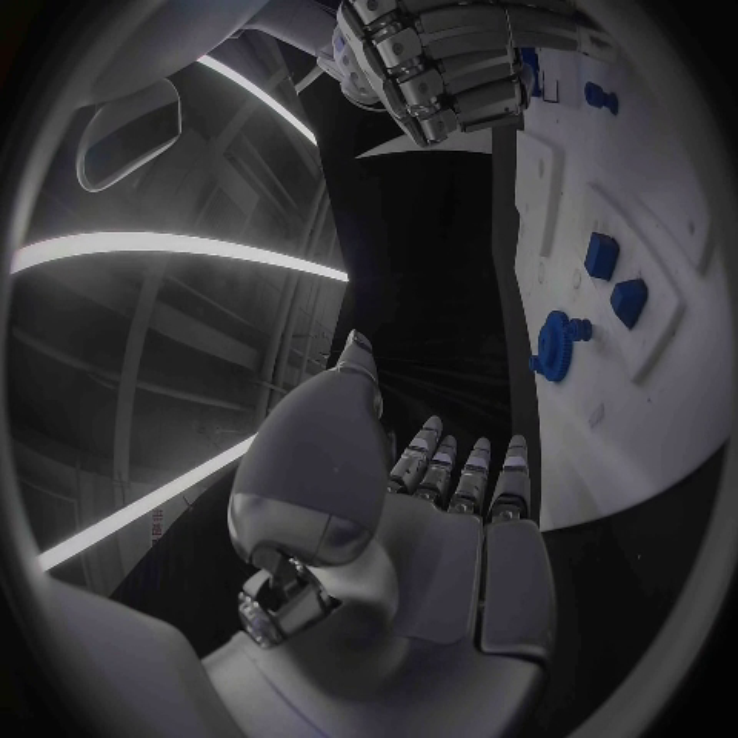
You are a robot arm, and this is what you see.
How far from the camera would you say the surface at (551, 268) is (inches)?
roughly 6.4 inches
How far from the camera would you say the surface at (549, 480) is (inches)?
roughly 5.7 inches
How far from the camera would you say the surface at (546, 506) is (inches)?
roughly 5.6 inches
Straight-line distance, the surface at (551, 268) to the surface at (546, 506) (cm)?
roughly 19.2 centimetres
